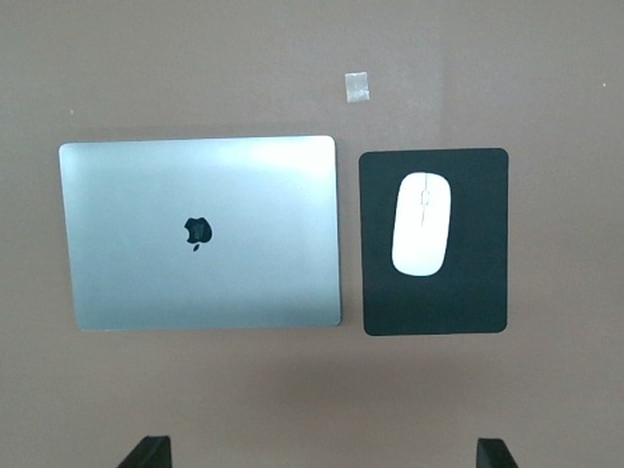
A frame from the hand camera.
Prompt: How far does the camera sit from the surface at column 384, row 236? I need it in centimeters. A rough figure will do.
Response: 57 centimeters

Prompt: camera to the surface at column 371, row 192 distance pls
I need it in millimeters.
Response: 568 millimeters

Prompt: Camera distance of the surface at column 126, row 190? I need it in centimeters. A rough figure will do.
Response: 59 centimeters

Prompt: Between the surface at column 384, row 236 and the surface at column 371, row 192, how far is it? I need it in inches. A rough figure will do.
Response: 2 inches

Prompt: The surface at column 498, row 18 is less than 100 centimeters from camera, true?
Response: yep

